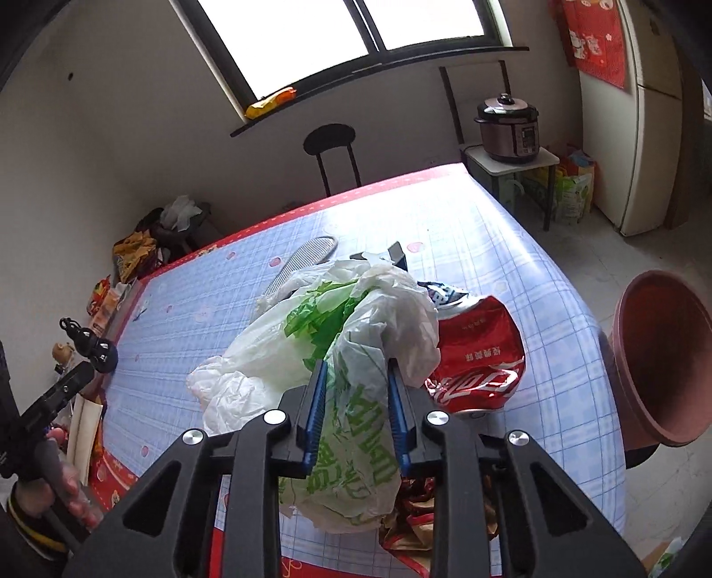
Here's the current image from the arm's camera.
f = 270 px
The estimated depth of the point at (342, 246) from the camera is 46.5 centimeters.
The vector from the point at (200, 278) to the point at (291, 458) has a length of 68.2 centimeters.
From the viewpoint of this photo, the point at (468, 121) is 111.0 centimeters away.
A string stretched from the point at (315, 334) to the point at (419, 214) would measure 36.5 centimeters.
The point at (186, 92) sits 86.7 centimeters from the camera.
